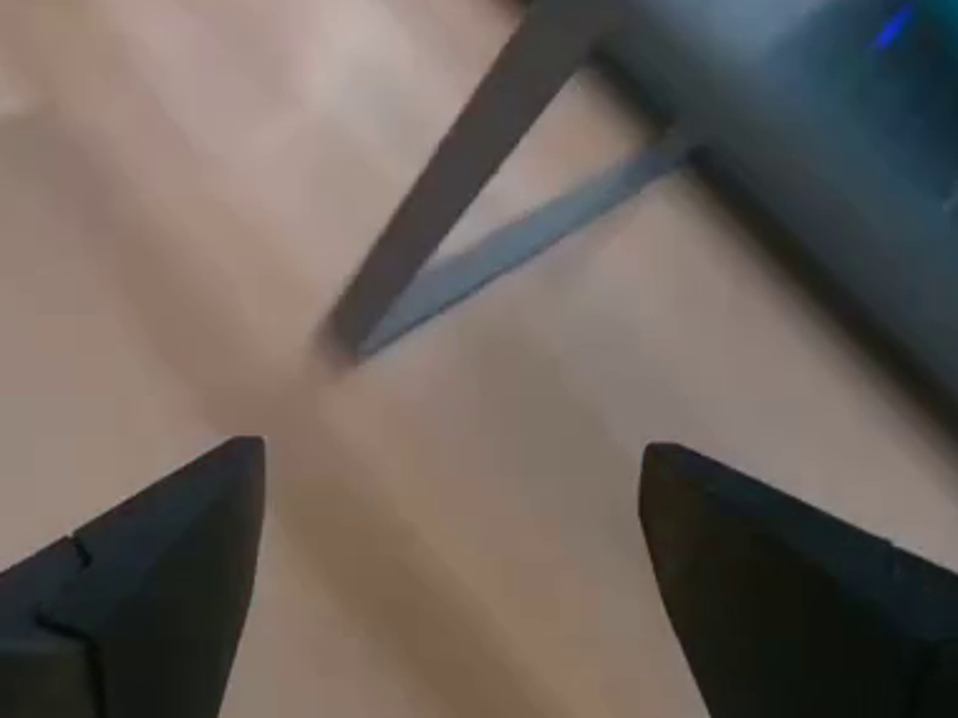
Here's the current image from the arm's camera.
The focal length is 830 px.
hmm, the small grey metal stand at (x=568, y=23)... left of my hand or right?
Answer:
Right.
What depth does the camera see the small grey metal stand at (x=568, y=23) at in inches?
Answer:
6.1 in.
Report the small grey metal stand at (x=568, y=23)'s offset above or below the gripper's aim line in the tool frame. Use inches.
Answer:
Up 2.2 in.
